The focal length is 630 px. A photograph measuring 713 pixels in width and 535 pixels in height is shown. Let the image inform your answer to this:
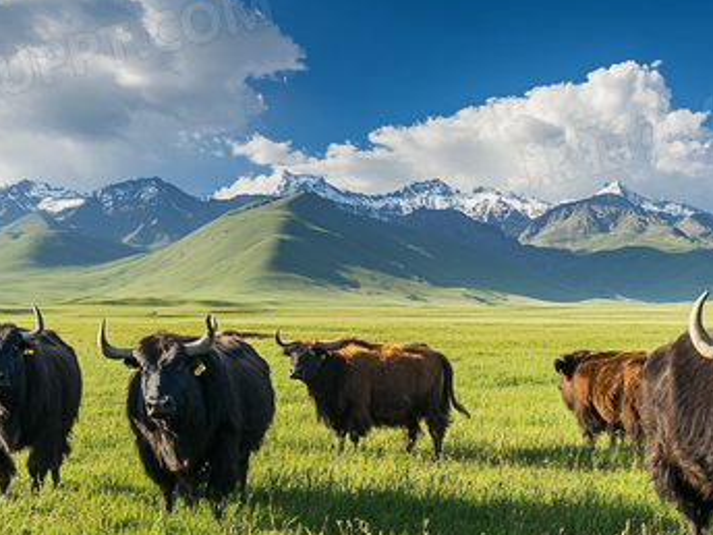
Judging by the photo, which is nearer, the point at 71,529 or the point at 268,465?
the point at 71,529

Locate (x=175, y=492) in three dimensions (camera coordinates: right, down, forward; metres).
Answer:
(-2.13, 2.68, 7.51)

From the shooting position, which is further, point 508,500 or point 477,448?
point 477,448

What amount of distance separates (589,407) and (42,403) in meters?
9.30

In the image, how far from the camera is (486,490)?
7.96 metres

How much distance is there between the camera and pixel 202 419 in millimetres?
7335

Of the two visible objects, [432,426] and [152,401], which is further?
[432,426]

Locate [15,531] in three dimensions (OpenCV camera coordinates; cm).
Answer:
(-316, 248, 595)

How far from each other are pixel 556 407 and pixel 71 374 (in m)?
11.3

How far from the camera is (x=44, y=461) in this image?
837cm

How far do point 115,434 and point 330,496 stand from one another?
5.95 meters

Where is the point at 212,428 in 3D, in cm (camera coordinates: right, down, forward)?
(-168, 191, 744)

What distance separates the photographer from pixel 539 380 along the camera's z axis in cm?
2145

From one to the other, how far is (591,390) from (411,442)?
11.6 ft

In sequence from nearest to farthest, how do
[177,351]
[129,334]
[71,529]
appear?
[71,529] < [177,351] < [129,334]

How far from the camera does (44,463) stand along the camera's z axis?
8359 millimetres

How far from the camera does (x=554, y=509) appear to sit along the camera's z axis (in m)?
7.08

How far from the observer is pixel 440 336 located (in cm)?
4735

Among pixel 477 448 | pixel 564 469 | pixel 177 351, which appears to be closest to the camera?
pixel 177 351

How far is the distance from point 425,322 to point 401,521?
69993 millimetres

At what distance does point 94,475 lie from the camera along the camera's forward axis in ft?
28.9

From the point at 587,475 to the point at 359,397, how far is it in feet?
14.6

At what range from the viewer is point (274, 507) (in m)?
7.21
